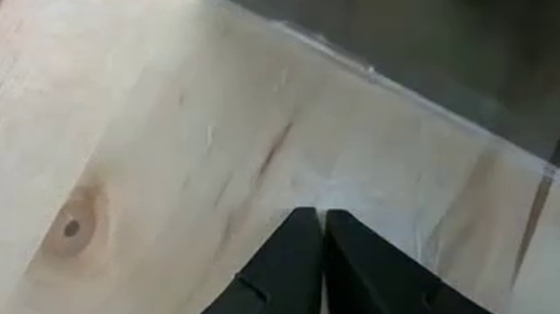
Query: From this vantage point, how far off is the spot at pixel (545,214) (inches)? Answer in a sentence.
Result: The spot at pixel (545,214) has a depth from the camera of 4.6in.
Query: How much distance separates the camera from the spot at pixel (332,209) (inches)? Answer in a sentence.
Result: The estimated depth of the spot at pixel (332,209) from the camera is 4.2in.
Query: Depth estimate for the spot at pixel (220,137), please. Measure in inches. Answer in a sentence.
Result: The range from the camera to the spot at pixel (220,137) is 4.4in.
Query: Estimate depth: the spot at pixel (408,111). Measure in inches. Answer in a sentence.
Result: The distance from the camera to the spot at pixel (408,111) is 4.6in.
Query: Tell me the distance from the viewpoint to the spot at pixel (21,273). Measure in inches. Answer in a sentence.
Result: The camera sees the spot at pixel (21,273) at a depth of 4.1in.
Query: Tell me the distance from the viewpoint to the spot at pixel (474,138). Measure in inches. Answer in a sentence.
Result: The estimated depth of the spot at pixel (474,138) from the camera is 4.6in.
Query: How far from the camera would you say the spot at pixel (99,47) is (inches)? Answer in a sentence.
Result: Seen from the camera, the spot at pixel (99,47) lies at a depth of 4.4in.
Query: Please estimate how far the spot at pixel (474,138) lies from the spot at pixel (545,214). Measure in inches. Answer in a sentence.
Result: The distance separating the spot at pixel (474,138) and the spot at pixel (545,214) is roughly 0.8in.
